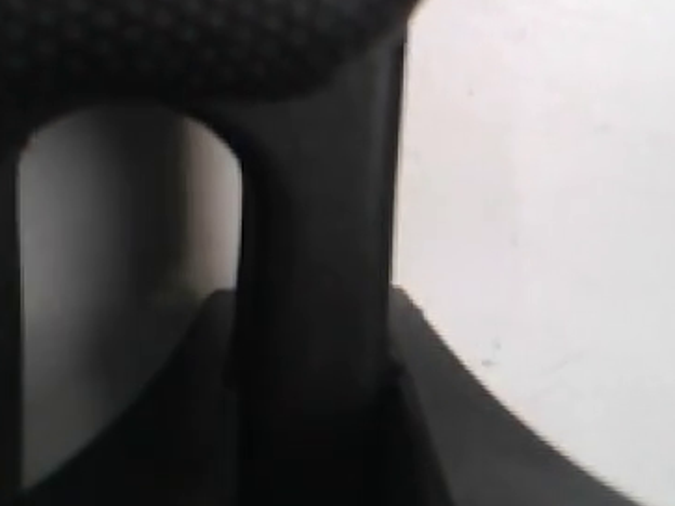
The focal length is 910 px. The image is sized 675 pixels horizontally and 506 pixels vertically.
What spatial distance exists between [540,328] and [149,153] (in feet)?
0.210

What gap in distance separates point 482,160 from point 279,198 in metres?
0.052

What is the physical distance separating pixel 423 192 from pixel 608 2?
3.7cm

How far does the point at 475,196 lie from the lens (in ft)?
0.435

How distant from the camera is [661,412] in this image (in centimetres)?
15.0

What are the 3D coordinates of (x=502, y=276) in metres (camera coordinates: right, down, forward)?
(0.024, 0.003, 0.138)

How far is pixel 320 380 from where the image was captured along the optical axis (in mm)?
93

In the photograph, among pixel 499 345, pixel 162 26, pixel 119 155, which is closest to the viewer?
pixel 162 26

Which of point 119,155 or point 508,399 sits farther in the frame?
point 508,399

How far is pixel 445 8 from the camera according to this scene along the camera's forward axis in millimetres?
123

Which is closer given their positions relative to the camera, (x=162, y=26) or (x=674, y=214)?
(x=162, y=26)

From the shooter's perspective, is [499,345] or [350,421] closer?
[350,421]

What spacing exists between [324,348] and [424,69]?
0.050 m

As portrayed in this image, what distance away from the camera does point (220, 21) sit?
6.4cm

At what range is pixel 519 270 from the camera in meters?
0.138

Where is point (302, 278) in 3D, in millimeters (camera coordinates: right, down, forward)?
(-3, 2, 89)

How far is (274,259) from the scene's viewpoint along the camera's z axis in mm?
89

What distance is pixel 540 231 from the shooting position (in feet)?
0.447

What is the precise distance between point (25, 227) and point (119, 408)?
0.096ft

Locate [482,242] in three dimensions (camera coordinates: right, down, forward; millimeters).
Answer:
(21, -2, 135)

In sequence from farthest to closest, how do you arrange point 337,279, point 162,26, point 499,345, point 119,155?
point 499,345
point 119,155
point 337,279
point 162,26

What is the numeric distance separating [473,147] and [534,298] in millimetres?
26

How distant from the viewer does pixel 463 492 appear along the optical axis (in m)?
0.073
